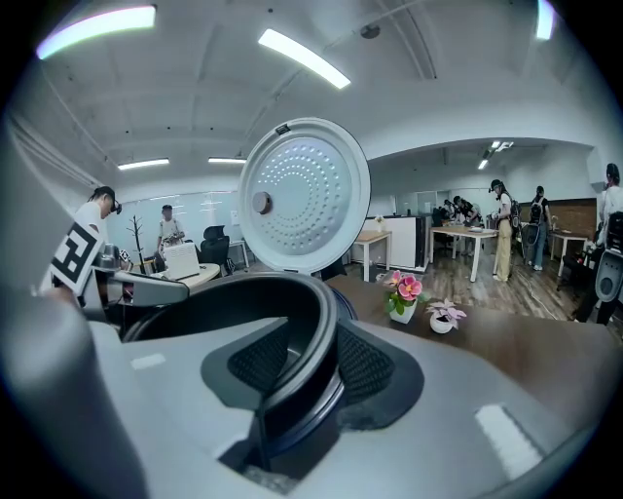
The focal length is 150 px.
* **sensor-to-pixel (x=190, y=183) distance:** 3.54 meters
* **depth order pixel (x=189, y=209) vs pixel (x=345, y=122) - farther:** Pixel (x=189, y=209)
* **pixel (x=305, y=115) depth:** 2.74 meters
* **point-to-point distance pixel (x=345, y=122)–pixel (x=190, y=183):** 4.65 meters
